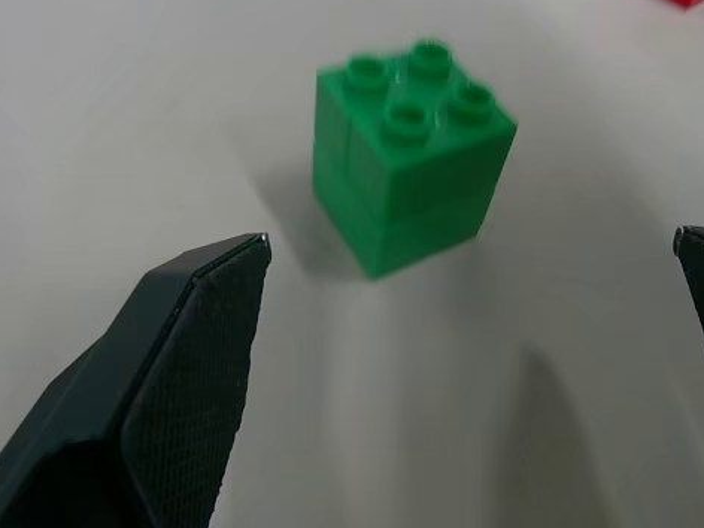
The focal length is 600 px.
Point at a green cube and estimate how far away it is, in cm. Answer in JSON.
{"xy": [412, 136], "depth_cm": 11.1}
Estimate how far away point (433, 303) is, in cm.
13.0
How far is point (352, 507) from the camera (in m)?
0.10
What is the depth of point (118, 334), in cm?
6.5
